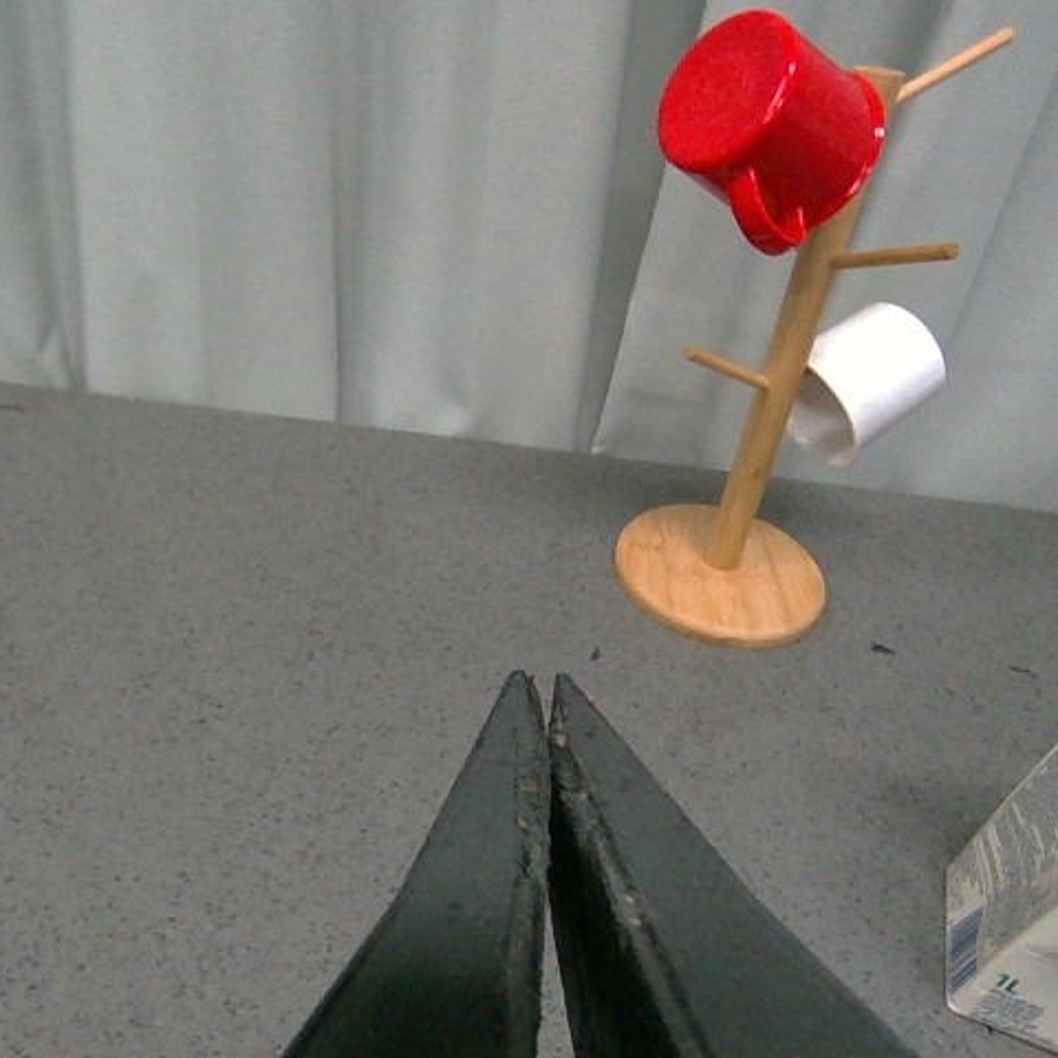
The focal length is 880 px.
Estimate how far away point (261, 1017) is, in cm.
32.1
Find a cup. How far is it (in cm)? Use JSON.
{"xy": [876, 364], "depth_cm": 46.4}
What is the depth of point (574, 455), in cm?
67.0
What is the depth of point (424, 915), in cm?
6.4
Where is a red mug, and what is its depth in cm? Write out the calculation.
Position in the image: (772, 126)
Edges: (694, 47), (848, 201)
Apparent size = √((848 - 694)² + (201 - 47)²) = 218 px
Physical size ≈ 9.3 cm
Distance = focal length · physical size / apparent size = 880 · 9.3 / 218 = 37.5 cm
